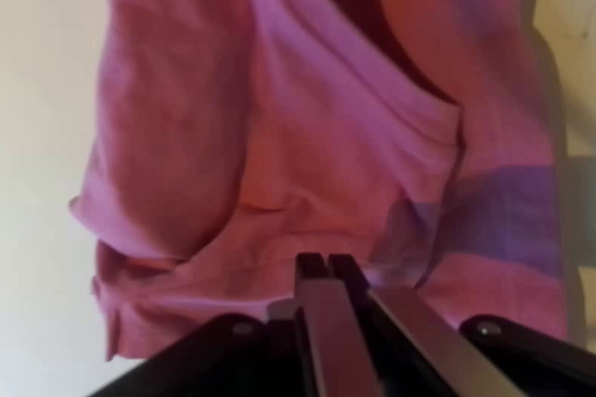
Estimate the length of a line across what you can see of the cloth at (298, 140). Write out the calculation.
Real size ≈ 15.7 cm
Edge pixels: (92, 150), (547, 128)
Apparent size = √((547 - 92)² + (150 - 128)²) = 456 px
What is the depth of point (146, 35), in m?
0.19
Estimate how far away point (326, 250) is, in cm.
21.1
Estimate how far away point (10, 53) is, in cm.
27.3
